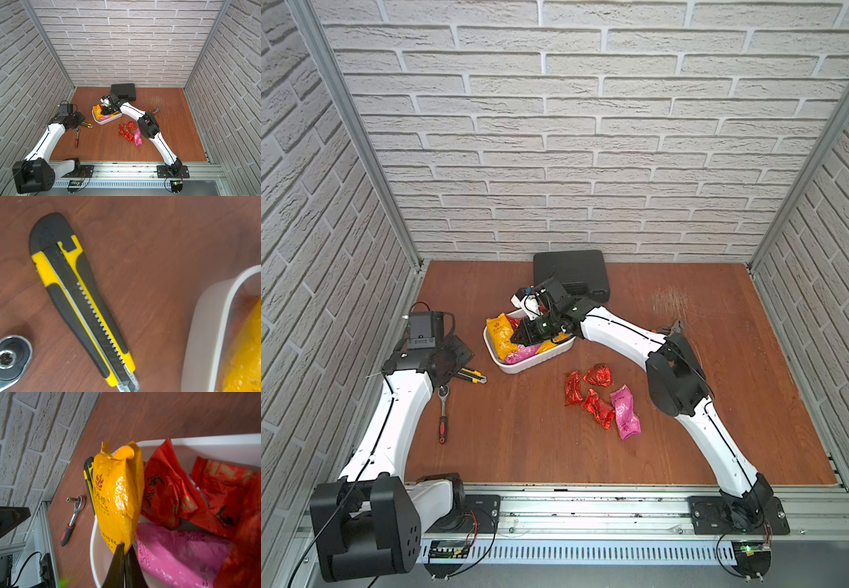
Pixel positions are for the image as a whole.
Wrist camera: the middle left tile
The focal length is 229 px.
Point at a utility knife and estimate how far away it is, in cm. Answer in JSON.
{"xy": [83, 308], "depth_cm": 19.2}
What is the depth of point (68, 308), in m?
0.19
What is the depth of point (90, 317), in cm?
19.5
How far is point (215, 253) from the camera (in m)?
0.27
